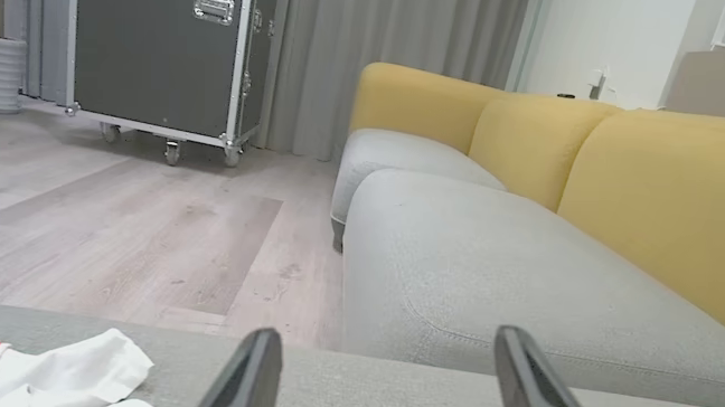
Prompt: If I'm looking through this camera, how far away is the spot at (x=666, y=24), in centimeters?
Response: 190.6 centimeters.

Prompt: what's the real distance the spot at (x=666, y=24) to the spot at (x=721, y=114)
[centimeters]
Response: 50.2 centimeters.

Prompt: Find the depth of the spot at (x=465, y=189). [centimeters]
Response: 141.0 centimeters.

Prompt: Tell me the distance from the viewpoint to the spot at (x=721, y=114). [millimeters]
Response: 1544 millimeters.

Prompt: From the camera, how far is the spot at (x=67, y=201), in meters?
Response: 1.790 meters.

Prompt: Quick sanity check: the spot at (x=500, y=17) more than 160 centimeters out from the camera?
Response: Yes.

